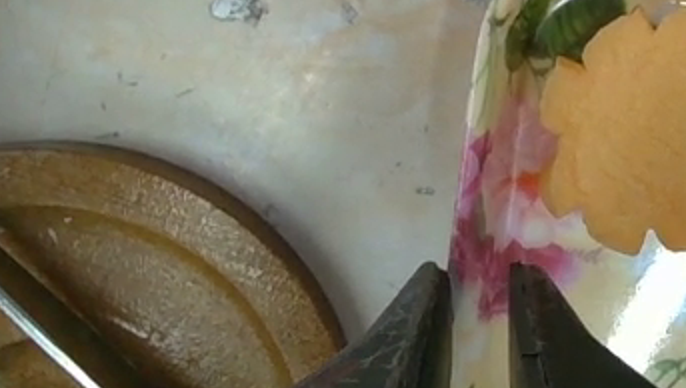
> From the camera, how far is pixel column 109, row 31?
Around 16.3 cm
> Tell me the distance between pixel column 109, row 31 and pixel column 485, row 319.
Around 8.6 cm
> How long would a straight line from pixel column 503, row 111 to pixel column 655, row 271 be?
Around 4.3 cm
